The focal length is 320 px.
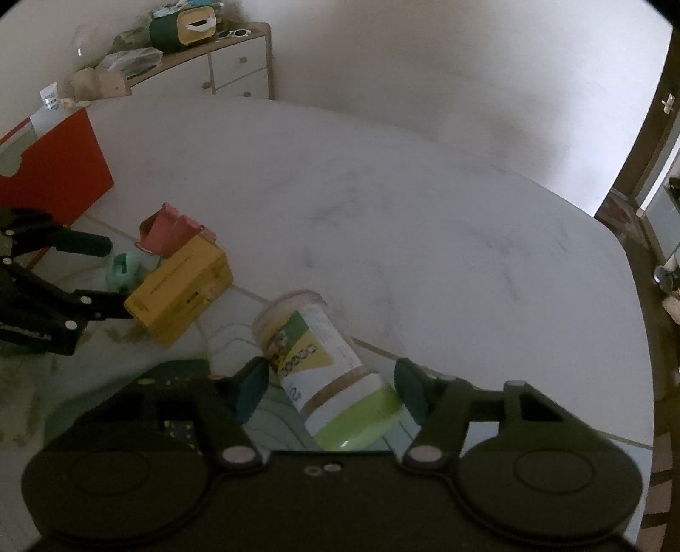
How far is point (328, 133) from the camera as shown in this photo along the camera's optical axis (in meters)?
0.345

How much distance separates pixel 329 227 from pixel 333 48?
940 mm

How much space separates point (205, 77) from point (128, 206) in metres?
0.719

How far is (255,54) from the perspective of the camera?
2.745 ft

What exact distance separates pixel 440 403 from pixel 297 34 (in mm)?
1174

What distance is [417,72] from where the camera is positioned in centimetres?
78.3

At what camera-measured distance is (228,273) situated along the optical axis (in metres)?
0.206

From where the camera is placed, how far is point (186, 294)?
7.00 inches

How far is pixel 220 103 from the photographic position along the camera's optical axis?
1.366 feet

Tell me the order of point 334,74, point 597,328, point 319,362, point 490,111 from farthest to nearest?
point 334,74 > point 490,111 > point 597,328 > point 319,362

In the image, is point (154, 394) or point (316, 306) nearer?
point (154, 394)

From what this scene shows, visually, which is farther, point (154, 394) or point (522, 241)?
point (522, 241)

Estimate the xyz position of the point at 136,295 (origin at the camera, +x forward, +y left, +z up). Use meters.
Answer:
(0.170, 0.123, -0.003)

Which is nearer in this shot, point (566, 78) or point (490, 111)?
point (566, 78)

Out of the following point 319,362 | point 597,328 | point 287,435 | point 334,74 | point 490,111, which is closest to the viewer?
point 319,362

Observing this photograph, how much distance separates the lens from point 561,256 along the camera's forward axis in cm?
24.4

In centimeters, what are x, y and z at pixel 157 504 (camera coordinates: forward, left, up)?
(3.7, 2.9, -3.6)

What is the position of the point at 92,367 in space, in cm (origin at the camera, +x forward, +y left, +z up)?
(17.0, 17.0, -5.5)

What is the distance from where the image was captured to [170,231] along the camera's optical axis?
18.8 cm

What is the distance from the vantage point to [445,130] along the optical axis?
35.31 inches

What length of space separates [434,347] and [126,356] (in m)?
0.204

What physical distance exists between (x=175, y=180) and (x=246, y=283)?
0.171 m

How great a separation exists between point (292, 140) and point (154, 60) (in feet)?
2.090
